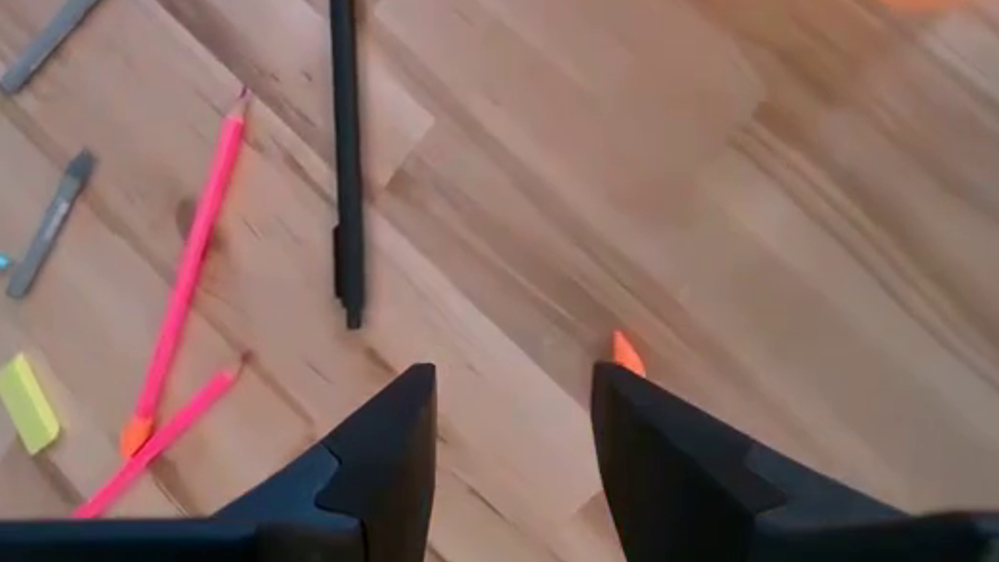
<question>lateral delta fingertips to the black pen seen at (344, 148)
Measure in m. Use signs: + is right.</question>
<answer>-0.060</answer>
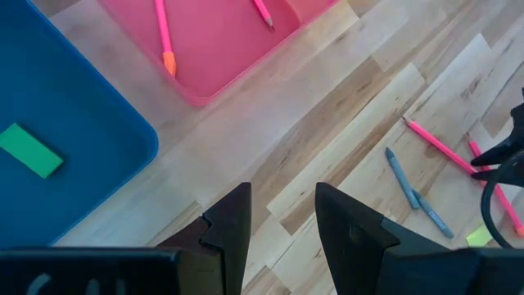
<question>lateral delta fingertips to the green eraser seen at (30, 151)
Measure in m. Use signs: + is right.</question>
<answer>-0.205</answer>
